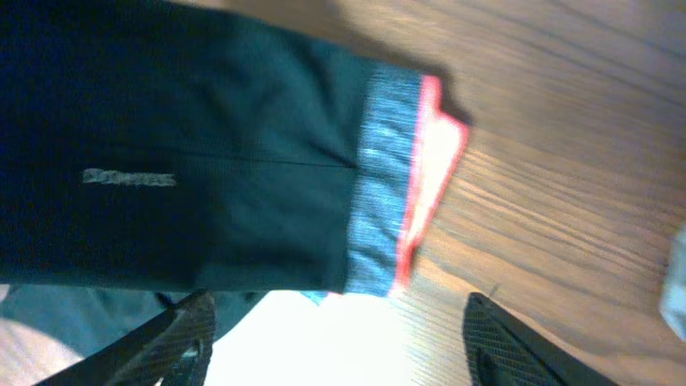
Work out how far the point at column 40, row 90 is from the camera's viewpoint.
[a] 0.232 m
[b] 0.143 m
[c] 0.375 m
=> a
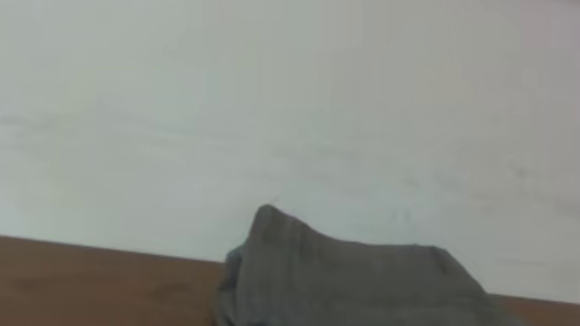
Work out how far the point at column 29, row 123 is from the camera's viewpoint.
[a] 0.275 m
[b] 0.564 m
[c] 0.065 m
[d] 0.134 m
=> b
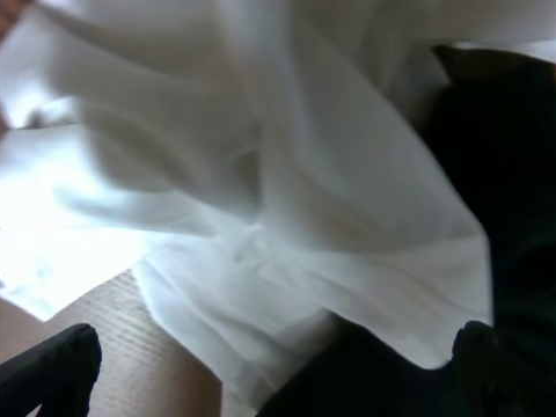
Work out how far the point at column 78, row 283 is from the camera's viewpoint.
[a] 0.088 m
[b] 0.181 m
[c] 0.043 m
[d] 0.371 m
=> b
